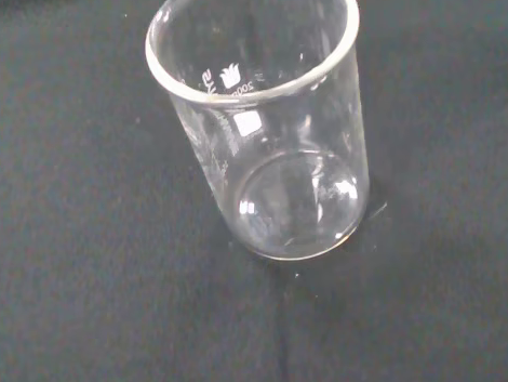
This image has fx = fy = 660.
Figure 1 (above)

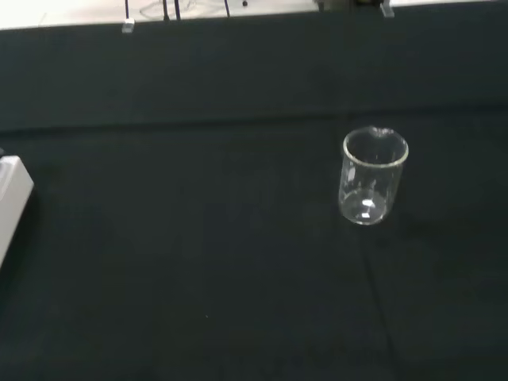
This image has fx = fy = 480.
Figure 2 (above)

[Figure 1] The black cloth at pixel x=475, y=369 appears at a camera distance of 9.0 in.
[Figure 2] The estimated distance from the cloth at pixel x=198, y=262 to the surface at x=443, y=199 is 12.0 in.
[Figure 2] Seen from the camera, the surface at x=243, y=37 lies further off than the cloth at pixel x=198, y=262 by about 13.6 in.
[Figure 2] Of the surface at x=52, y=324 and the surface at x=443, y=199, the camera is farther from the surface at x=443, y=199.
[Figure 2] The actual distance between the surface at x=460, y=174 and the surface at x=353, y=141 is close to 7.2 in.
